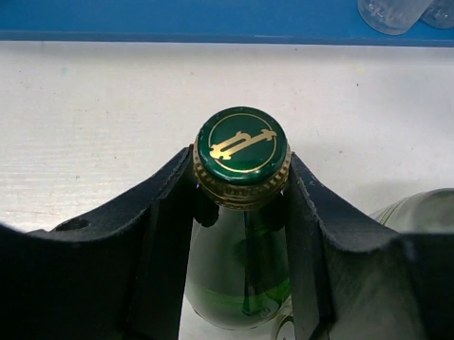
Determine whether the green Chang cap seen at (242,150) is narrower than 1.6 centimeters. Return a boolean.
False
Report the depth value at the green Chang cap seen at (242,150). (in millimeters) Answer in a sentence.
The distance from the camera to the green Chang cap seen at (242,150) is 118 millimeters.
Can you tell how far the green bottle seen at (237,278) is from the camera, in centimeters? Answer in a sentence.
In camera coordinates, the green bottle seen at (237,278) has a depth of 14.8 centimeters.
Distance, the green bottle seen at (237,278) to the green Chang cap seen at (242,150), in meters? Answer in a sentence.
The direct distance between the green bottle seen at (237,278) and the green Chang cap seen at (242,150) works out to 0.062 meters.
